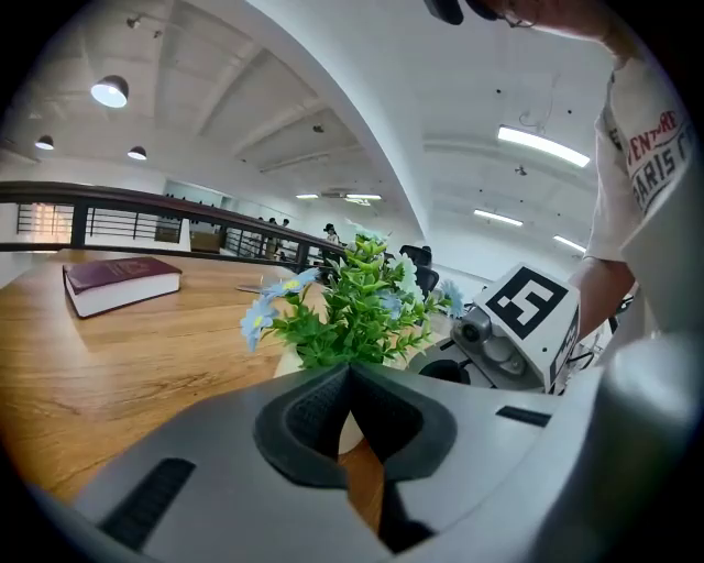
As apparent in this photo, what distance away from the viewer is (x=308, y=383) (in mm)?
74

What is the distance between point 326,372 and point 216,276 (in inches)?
20.98

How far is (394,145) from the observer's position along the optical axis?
1.632 metres

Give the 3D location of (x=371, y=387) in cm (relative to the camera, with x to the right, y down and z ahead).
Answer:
(1.2, 5.7, 8.0)

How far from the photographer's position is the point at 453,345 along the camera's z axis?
0.146m

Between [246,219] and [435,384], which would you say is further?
[246,219]

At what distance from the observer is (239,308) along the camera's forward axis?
1.012 ft

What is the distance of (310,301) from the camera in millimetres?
494

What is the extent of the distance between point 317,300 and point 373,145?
5.750 ft

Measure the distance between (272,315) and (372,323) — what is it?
0.239 feet

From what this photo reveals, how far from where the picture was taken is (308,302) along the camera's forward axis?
1.577ft

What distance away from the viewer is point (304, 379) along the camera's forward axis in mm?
77

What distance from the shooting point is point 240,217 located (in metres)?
0.725

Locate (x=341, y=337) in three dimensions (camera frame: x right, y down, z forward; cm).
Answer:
(-0.5, 4.2, 12.3)

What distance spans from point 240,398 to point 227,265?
717 mm

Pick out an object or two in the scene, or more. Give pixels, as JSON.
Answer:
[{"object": "maroon book", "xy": [118, 283]}, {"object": "dark railing", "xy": [111, 202]}, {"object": "white curved ceiling", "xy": [329, 99]}]

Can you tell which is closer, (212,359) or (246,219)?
(212,359)

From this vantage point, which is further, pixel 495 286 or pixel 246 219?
pixel 246 219
